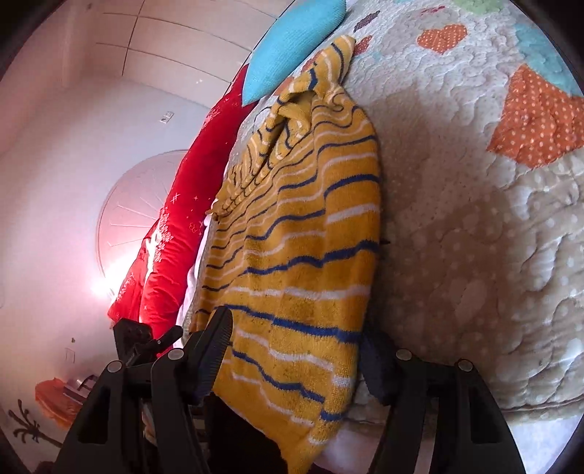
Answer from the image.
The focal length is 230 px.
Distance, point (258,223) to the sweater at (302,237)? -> 10.6 cm
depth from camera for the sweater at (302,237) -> 15.9 cm
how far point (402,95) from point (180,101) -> 263.8 cm
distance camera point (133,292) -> 85.7 cm
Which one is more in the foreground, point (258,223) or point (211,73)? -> point (258,223)
